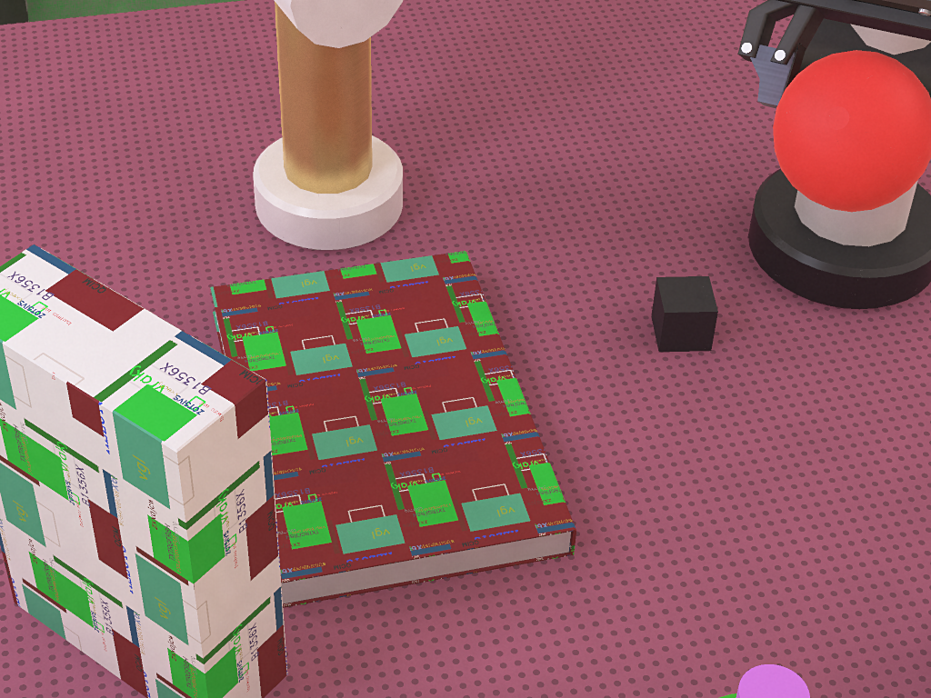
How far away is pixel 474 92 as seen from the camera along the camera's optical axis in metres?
1.301

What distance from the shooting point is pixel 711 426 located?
1048 millimetres

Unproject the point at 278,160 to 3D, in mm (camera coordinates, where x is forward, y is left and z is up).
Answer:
(1174, 129, 130)

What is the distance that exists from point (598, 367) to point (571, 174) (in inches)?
7.94

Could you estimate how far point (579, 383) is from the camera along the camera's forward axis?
107.2 cm

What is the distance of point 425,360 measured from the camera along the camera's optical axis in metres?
1.051

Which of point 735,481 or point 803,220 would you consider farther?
point 803,220

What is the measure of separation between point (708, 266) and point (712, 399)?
0.129 meters

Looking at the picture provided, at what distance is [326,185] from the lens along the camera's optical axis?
45.05 inches

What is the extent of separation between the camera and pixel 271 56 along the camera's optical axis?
4.359 feet

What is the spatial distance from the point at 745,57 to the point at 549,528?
0.326m

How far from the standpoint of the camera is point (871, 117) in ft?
2.210

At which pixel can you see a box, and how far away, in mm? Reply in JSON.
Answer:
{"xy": [136, 489], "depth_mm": 763}

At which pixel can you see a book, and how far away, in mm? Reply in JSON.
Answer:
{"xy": [393, 428], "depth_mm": 1008}

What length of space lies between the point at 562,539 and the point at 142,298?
13.40 inches

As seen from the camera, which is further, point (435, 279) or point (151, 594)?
point (435, 279)

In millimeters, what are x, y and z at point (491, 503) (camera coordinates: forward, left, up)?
(967, -15, -88)

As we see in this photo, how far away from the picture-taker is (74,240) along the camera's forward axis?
1.160 m

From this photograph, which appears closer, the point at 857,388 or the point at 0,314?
the point at 0,314
